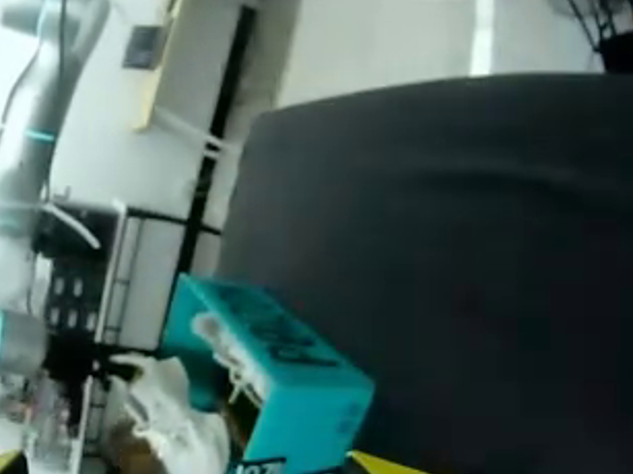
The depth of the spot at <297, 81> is 254.6 centimeters.
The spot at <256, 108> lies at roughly 297.2 centimeters from the camera.
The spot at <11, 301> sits 47.9 centimeters from the camera.
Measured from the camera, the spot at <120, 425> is 313.6 centimeters away.
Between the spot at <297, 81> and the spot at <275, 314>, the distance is 213.8 centimeters.
